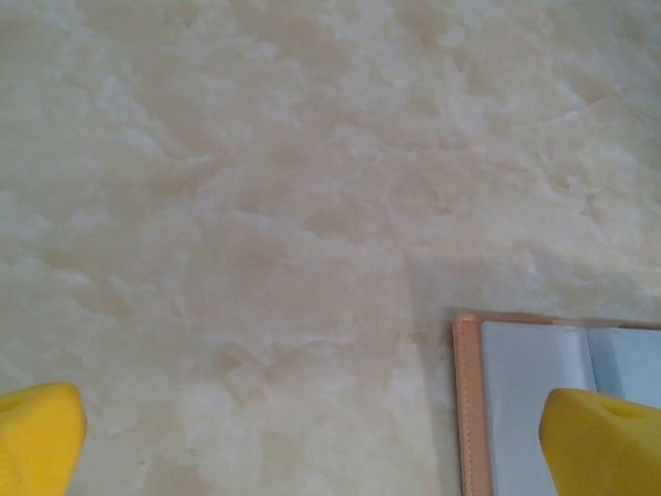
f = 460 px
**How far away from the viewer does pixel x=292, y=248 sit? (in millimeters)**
Maybe 240 mm.

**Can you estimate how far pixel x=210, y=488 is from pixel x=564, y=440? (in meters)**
My estimate is 0.156 m.

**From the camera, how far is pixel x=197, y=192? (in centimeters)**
About 23.9 cm from the camera.

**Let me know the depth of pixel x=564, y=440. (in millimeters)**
89 mm, roughly.

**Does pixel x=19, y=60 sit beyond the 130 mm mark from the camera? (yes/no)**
yes

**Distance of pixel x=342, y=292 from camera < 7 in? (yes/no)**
no

